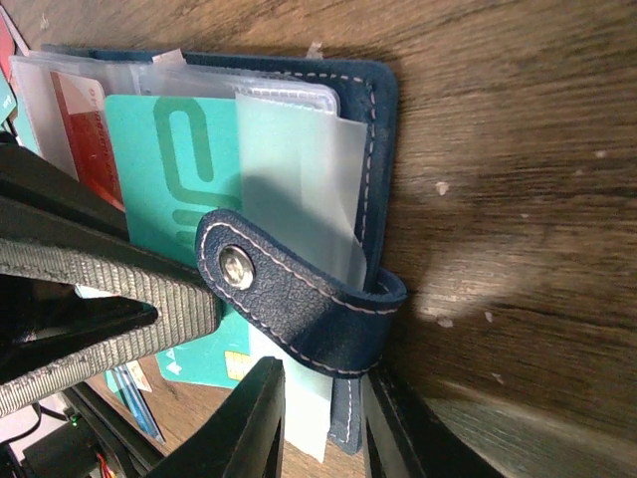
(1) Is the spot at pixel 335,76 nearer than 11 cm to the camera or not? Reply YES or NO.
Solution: YES
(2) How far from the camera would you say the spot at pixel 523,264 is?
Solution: 6.3 cm
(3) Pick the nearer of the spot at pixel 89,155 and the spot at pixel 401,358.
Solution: the spot at pixel 401,358
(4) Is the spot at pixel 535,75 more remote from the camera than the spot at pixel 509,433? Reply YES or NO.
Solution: NO
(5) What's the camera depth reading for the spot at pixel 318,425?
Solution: 10.7 cm
